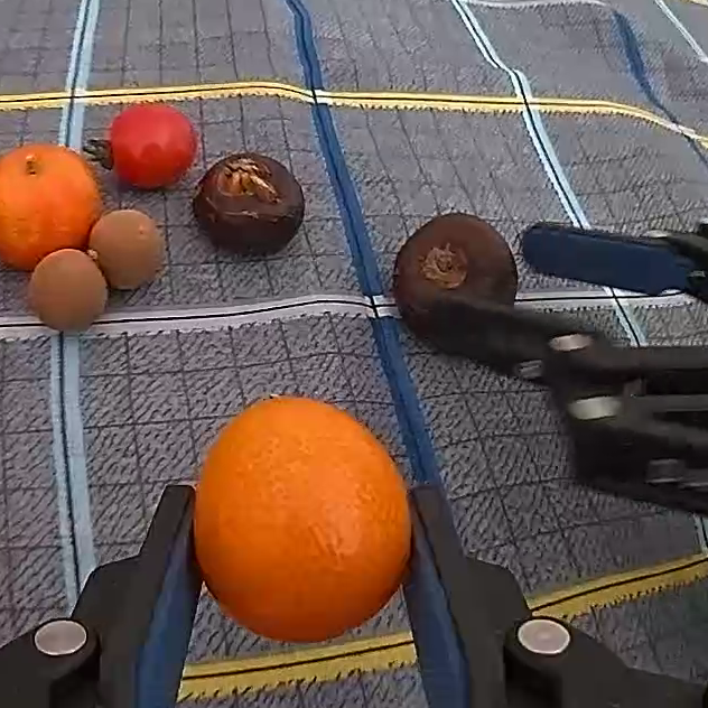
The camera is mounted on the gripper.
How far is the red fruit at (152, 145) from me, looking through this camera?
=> Close to 9 inches.
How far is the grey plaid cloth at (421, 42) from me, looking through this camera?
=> Close to 13 inches.
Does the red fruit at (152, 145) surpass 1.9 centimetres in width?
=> Yes
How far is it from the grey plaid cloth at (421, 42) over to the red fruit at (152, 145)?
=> 7 inches
